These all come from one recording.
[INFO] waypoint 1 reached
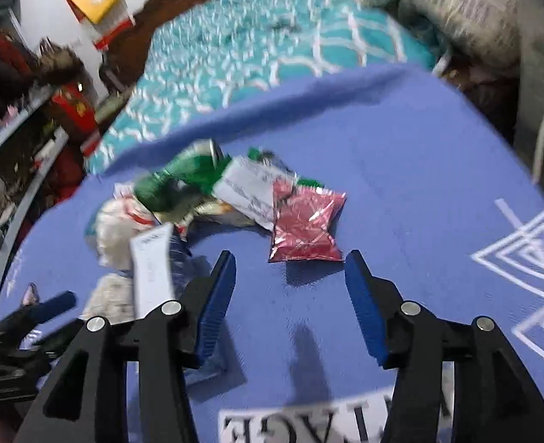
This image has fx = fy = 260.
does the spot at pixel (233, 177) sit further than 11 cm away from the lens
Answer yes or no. Yes.
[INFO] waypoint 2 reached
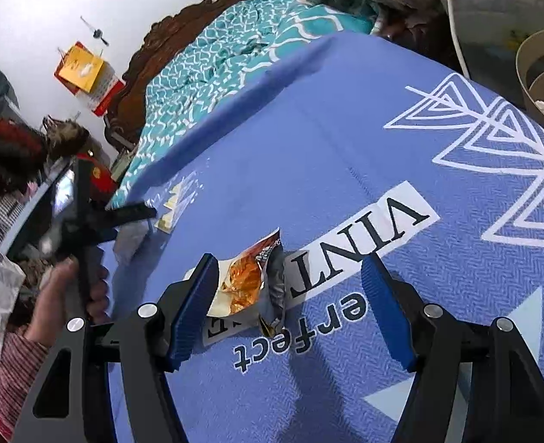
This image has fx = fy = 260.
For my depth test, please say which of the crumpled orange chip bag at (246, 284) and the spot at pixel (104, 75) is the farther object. That would be the spot at pixel (104, 75).
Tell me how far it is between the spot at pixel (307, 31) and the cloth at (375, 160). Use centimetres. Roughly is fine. ~49 cm
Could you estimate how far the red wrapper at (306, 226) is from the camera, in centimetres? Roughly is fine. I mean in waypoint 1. 20 cm or so.
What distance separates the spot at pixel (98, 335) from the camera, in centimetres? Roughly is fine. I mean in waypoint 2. Its depth is about 7 cm.
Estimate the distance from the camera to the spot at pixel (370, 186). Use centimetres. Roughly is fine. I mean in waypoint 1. 21 cm, roughly.
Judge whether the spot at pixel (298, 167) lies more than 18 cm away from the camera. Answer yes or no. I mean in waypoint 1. Yes.
